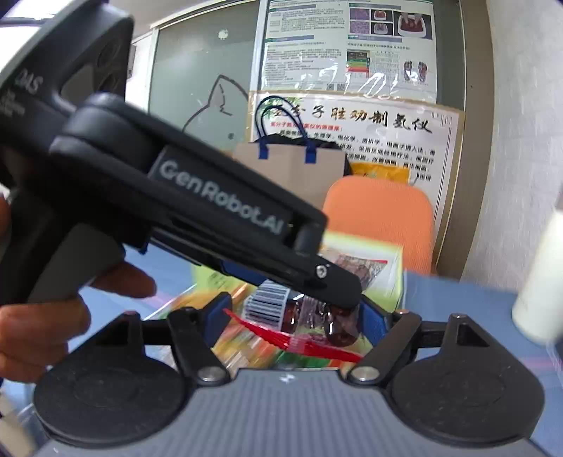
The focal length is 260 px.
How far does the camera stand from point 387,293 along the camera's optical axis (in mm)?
263

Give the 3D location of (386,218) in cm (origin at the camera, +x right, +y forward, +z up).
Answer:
(28.5, 75.1, 5.2)

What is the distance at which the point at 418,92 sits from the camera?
2.814ft

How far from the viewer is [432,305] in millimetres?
391

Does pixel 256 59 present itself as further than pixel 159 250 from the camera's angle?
Yes

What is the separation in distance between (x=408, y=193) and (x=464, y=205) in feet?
1.396

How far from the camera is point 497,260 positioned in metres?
0.673

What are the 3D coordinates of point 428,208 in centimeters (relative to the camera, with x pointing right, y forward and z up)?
(41.7, 72.0, 8.3)

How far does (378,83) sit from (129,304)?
1120 mm

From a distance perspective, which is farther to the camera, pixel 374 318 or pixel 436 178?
pixel 436 178

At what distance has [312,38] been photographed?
942 mm

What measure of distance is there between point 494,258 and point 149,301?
3.215 ft

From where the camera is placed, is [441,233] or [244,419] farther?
[441,233]

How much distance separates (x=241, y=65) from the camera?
112.8 cm

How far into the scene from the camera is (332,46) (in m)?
0.927

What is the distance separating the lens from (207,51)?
3.831ft

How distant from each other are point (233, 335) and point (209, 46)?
5.046ft

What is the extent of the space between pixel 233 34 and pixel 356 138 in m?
0.891

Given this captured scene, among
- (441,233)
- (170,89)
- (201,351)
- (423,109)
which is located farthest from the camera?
(170,89)

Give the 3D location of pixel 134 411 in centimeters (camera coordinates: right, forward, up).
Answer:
(-3.2, 3.7, -3.6)

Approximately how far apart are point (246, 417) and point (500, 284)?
88.6 cm

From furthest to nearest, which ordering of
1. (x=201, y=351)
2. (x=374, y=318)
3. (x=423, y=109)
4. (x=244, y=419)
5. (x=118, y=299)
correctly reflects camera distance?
(x=423, y=109) → (x=118, y=299) → (x=374, y=318) → (x=201, y=351) → (x=244, y=419)

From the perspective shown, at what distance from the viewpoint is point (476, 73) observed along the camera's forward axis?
2.361 ft
